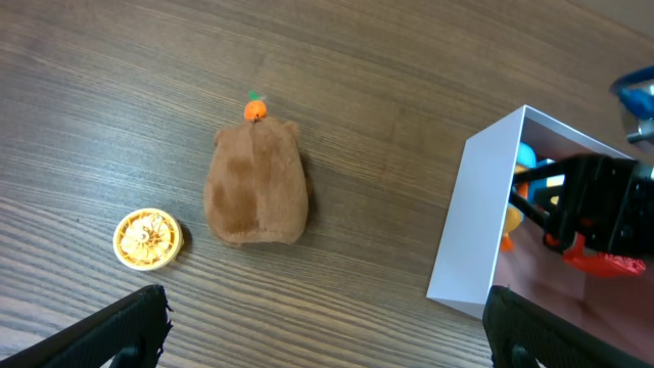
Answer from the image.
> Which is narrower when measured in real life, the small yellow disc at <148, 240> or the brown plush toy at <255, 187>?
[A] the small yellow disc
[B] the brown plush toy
[A] the small yellow disc
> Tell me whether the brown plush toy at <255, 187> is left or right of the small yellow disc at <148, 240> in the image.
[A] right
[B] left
[A] right
